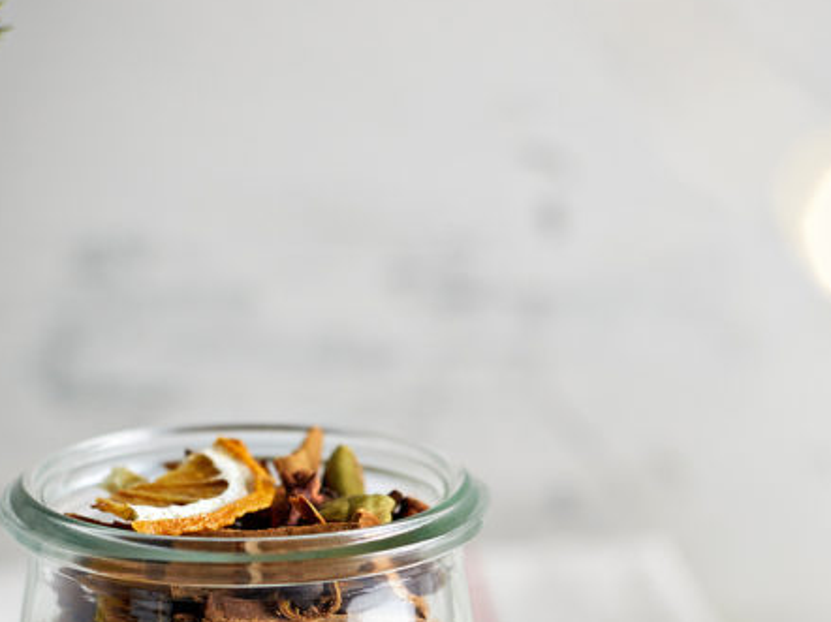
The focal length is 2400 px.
Figure out the length of the jar lip. Report lengths in inches. Leave out the unit.
Answer: 2.8
